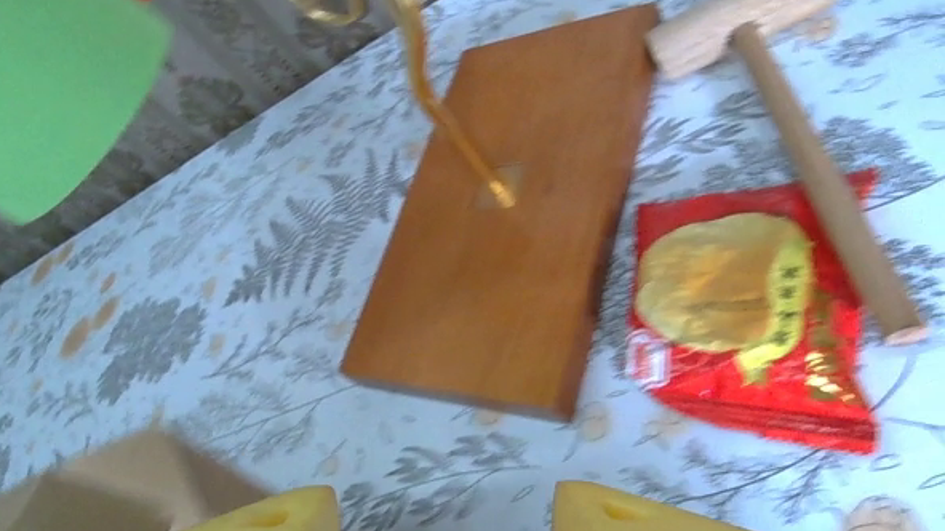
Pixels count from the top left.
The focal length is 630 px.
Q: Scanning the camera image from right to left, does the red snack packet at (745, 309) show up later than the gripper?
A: no
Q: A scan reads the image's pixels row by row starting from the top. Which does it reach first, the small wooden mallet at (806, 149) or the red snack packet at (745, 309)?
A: the small wooden mallet
